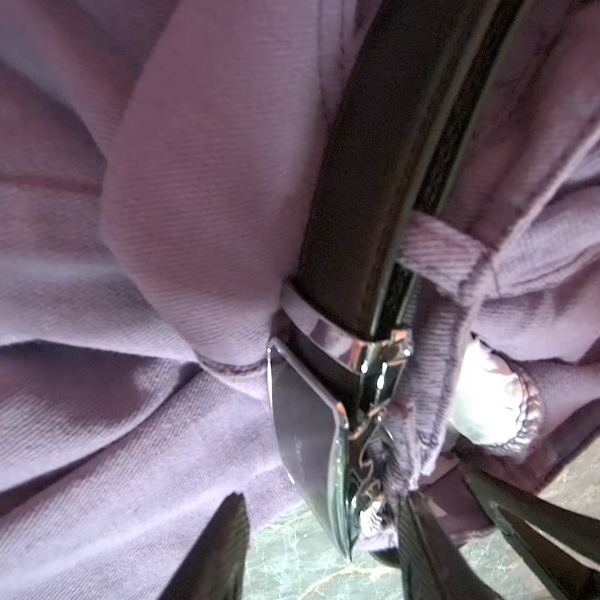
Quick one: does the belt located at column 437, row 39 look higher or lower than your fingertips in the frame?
Higher.
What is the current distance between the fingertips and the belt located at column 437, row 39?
10.1 cm.
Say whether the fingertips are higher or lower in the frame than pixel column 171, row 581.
Higher.
